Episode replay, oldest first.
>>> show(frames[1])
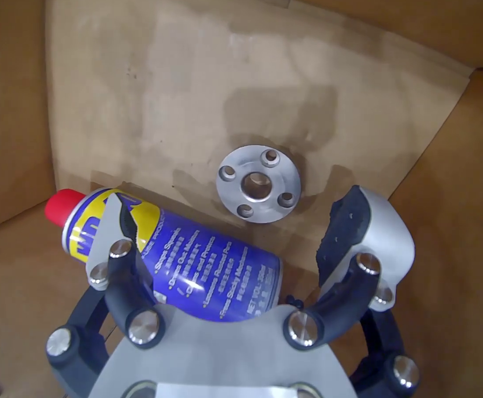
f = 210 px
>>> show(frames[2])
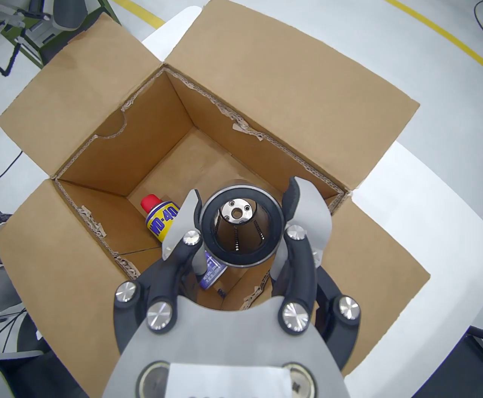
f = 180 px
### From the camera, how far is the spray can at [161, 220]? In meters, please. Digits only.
0.300

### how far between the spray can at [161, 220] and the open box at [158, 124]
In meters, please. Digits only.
0.175

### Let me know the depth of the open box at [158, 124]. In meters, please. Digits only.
0.327

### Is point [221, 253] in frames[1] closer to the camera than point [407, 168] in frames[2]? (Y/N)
Y

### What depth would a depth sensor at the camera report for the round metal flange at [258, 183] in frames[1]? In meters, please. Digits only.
0.144

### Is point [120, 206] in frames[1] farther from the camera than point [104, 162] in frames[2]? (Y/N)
N

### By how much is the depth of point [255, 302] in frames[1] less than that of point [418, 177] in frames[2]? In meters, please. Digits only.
0.210

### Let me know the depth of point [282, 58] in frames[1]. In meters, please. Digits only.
0.120

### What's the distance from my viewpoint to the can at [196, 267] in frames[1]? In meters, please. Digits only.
0.140

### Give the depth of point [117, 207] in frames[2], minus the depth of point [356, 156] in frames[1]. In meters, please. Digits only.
0.186

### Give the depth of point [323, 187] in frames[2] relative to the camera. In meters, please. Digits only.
0.212

